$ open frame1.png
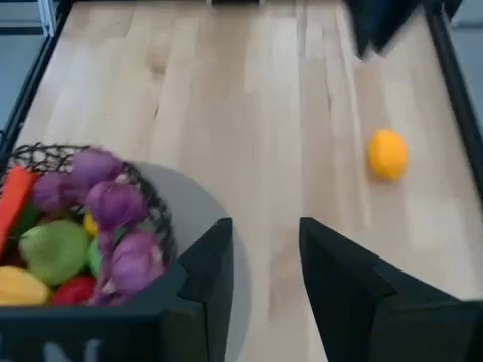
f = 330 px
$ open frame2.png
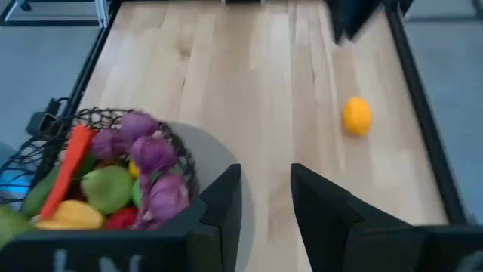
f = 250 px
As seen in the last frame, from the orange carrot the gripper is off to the right.
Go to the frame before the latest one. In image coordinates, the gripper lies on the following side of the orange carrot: right.
